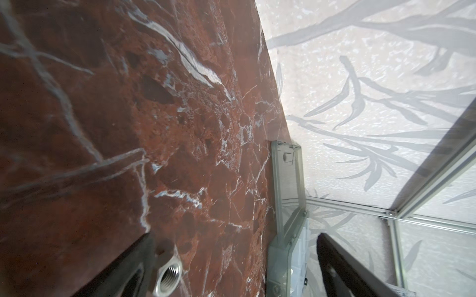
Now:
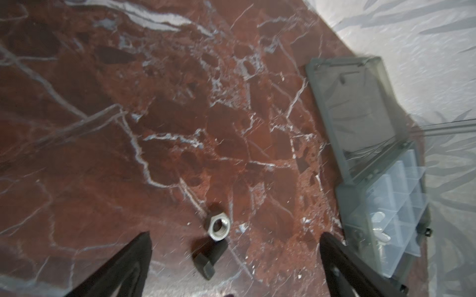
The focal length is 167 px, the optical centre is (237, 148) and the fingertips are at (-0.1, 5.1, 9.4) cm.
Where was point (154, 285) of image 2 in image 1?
out of view
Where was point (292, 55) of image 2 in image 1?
[266, 131]
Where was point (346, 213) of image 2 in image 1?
[270, 269]
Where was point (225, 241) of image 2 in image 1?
out of view
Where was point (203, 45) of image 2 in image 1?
[224, 107]
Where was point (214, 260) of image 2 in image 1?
out of view
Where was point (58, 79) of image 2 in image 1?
[85, 99]
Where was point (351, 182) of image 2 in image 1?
[282, 243]
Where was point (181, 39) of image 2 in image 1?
[212, 96]
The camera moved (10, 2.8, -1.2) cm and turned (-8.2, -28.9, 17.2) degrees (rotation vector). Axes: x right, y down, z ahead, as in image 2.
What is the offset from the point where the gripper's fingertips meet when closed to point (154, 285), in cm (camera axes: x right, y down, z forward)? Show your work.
In image 1: out of view, so can't triangulate
Depth by eye ~ 14.6 cm
Right of the camera ~ -7.2 cm
Down from the camera ~ 11.3 cm
Offset = (right, down, depth) - fingertips = (-7.2, 11.3, 14.6) - (-0.1, 5.1, 9.4) = (-7.1, 6.2, 5.2) cm
Between the fingers? no
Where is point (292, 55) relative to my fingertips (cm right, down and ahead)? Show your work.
In image 1: (266, 131)
Lens distortion: small
Without the rotation = (266, 131) rotated by (8.2, 28.9, -17.2) degrees = (359, 73)
Shift in x = 359 - 292 = 67 px
Pixels from centre = 359 - 237 = 122 px
Depth = (focal length * move right - pixels from centre * move ahead) / shift = (167 * 10 - 122 * (-1.2)) / 67 = (1670 - (-146.4)) / 67 = 1816.4 / 67 = 27.1 cm
Right of the camera ~ 9.0 cm
Down from the camera ~ -14.1 cm
Offset = (right, down, depth) - fingertips = (9.0, -14.1, 27.1) - (-0.1, 5.1, 9.4) = (9.1, -19.2, 17.7) cm
Between the fingers? no
